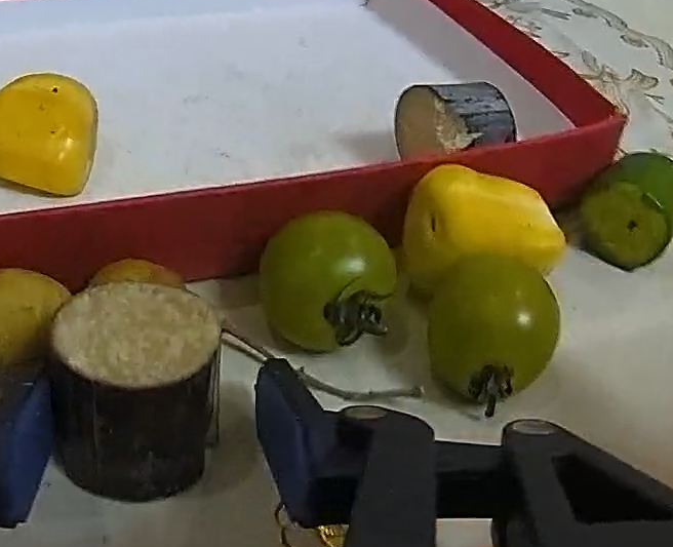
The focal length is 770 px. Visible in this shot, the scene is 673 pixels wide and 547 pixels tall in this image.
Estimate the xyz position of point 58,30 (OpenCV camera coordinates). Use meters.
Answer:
(-0.122, -0.109, 0.315)

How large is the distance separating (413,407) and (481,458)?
0.081 meters

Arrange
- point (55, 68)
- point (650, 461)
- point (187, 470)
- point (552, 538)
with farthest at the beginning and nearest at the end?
point (55, 68) → point (650, 461) → point (187, 470) → point (552, 538)

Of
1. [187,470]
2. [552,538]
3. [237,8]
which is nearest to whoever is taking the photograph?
[552,538]

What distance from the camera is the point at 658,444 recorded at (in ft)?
0.602

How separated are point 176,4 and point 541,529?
1.039ft

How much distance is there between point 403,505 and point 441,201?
0.408 feet

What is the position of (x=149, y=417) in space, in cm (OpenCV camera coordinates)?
(-3.4, 2.7, 13.7)

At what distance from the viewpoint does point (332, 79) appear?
0.317 metres

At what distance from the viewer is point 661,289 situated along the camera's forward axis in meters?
0.240

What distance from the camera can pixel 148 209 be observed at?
0.585 feet

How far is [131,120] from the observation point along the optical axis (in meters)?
0.267

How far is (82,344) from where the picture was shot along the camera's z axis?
14.0cm

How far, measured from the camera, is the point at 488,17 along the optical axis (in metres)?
0.319

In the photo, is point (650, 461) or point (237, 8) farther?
point (237, 8)

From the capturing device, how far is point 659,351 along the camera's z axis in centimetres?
21.5

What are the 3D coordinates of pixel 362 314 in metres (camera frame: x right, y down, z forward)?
(0.006, 0.010, 0.181)

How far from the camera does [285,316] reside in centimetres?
18.5

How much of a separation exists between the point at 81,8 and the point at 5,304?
0.686ft

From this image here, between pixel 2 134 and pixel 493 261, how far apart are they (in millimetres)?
148

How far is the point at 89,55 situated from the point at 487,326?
0.697 feet

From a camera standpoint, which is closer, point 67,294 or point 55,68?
point 67,294

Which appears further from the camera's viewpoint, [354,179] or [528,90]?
[528,90]
